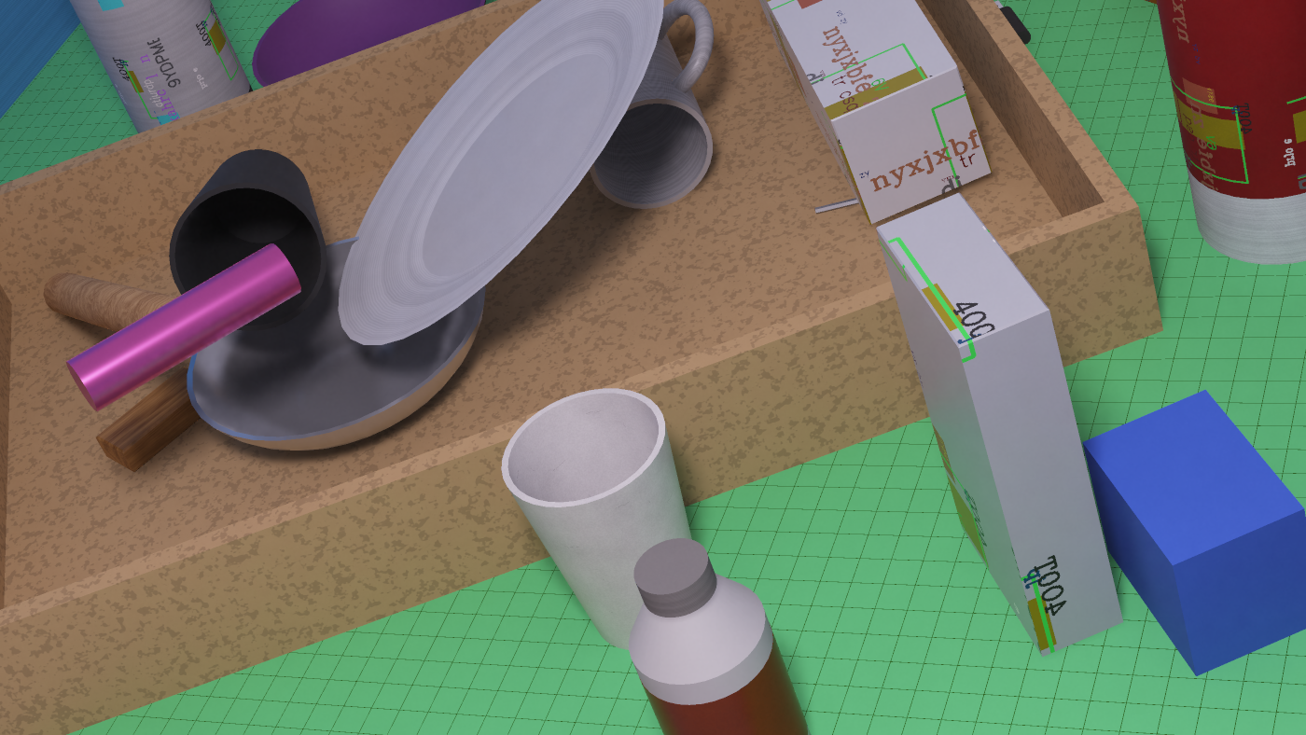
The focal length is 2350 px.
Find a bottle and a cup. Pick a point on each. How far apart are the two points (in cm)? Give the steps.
Bottle: pixel (708, 649), depth ~ 90.9 cm
Cup: pixel (607, 523), depth ~ 99.2 cm
Difference in the image plane ~ 5.9 cm
Depth difference = 99.2 - 90.9 = 8.3 cm
Straight-line distance = sqrt(difference in the image plane**2 + depth difference**2) = sqrt(5.9**2 + 8.3**2) = 10.2 cm
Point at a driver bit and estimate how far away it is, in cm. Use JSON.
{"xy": [836, 205], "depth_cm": 125.7}
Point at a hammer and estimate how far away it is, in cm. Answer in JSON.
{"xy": [163, 320], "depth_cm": 108.3}
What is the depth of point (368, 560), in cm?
109.7
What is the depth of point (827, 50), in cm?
124.0
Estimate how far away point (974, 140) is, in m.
1.216
